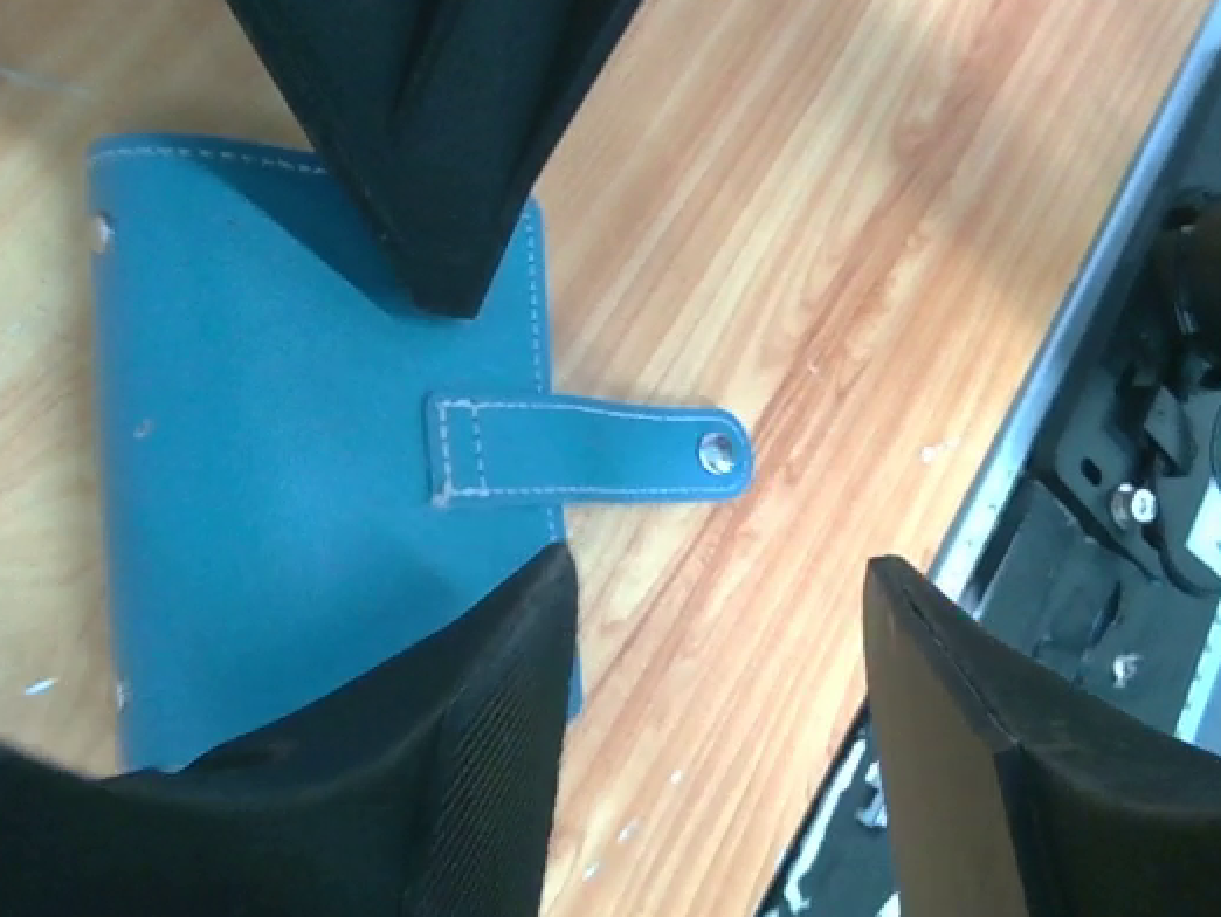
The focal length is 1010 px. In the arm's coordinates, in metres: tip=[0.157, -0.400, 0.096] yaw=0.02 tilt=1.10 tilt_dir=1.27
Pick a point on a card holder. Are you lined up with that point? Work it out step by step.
Card holder: at (260, 410)
Spot straight below the gripper: (530, 567)
Error right in the image ~ -0.060 m
Error up in the image ~ 0.023 m
Image right, in the arm's axes = (cos(yaw), sin(yaw)) = (cos(0.02), sin(0.02)) = (1.000, 0.020)
Image up, in the arm's axes = (-sin(yaw), cos(yaw)) = (-0.020, 1.000)
Move = error right * image right + error up * image up = -0.060 * (1.000, 0.020) + 0.023 * (-0.020, 1.000) = (-0.060, 0.022) m
Target = tip + move = (0.157, -0.400) + (-0.060, 0.022) = (0.097, -0.378) m
Length of the move = sqrt((-0.060)**2 + 0.022**2) = 0.064 m
Lined up (within 0.02 m)? 0.064 >= 0.02, so no
